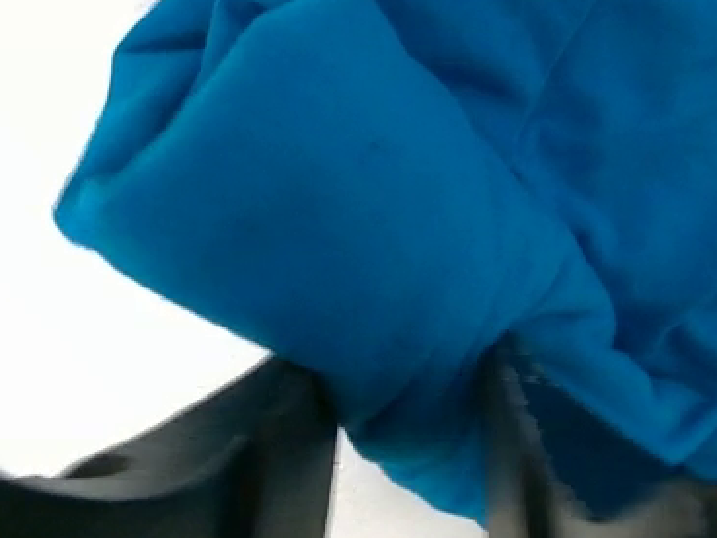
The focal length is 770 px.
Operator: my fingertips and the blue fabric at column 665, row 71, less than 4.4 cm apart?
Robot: Nope.
